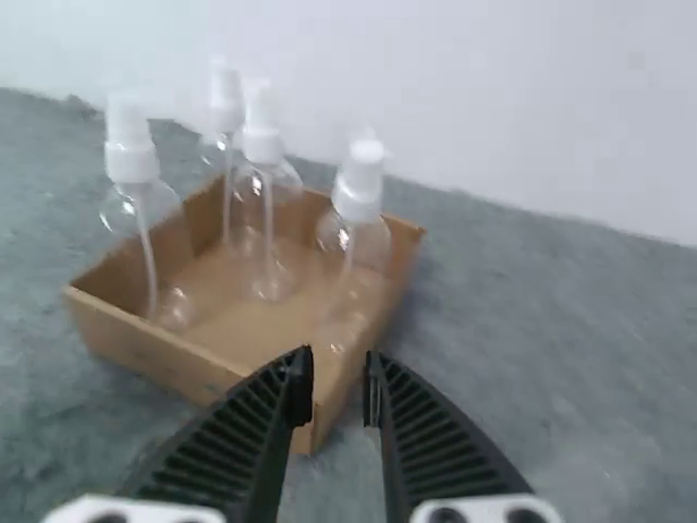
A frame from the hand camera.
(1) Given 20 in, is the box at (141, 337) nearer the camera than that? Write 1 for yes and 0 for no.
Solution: 1
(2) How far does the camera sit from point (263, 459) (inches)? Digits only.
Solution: 3.5
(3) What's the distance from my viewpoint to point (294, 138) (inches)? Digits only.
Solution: 19.7
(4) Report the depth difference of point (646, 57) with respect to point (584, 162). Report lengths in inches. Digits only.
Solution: -2.5
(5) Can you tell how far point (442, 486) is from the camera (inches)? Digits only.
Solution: 3.3
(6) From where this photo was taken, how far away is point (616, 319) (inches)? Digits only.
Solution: 14.7
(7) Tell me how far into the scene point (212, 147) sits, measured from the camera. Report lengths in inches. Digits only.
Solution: 12.9
